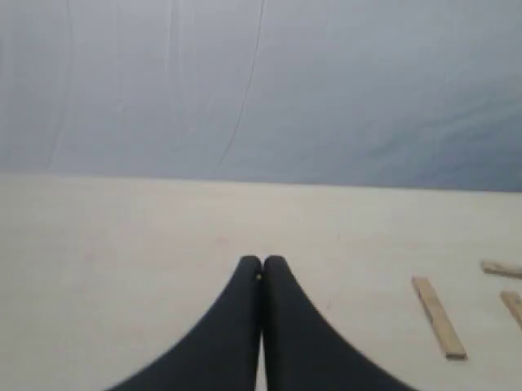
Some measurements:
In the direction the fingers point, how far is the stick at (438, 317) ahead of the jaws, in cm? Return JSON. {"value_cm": 25.0}
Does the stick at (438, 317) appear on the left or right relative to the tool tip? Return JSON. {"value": "right"}
